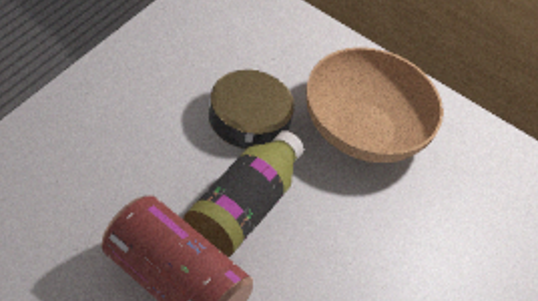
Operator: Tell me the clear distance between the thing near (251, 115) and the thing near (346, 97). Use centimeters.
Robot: 1.3
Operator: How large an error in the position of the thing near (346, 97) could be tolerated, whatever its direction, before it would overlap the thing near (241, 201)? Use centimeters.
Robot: 2.6
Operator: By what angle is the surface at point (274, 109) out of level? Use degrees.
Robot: 1
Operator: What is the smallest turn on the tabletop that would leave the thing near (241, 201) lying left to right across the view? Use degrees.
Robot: 56
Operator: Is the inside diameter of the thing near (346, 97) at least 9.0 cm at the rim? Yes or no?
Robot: yes
